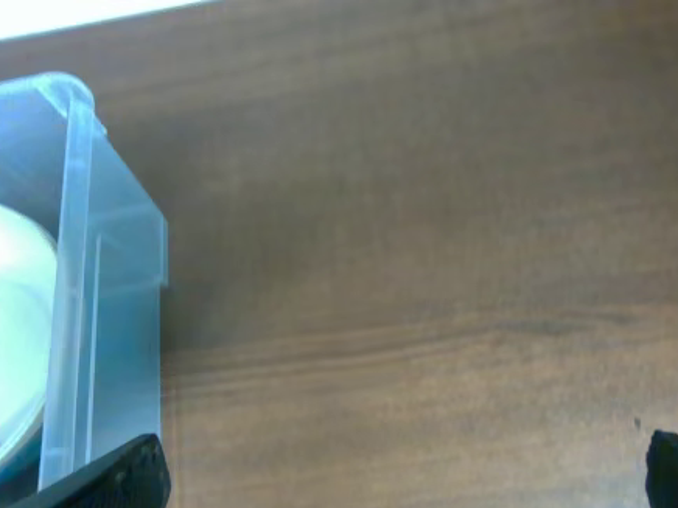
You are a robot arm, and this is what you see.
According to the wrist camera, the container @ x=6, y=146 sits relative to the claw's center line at 1.0cm up.
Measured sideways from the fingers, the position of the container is 27.2cm left.
